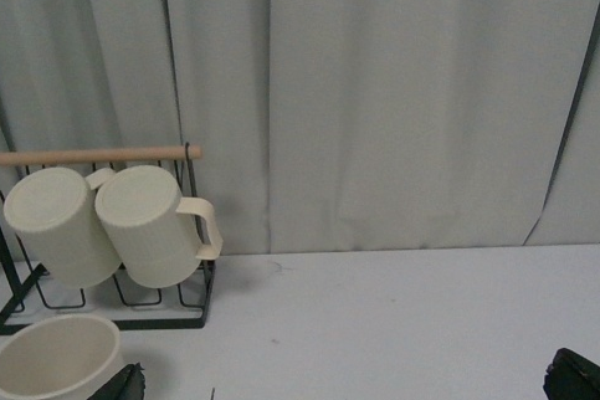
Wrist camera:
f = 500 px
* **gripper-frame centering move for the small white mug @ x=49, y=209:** left 21.5 centimetres, then down 11.1 centimetres
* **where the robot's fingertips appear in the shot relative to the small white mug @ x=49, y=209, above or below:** below
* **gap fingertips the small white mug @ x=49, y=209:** 39.8 centimetres
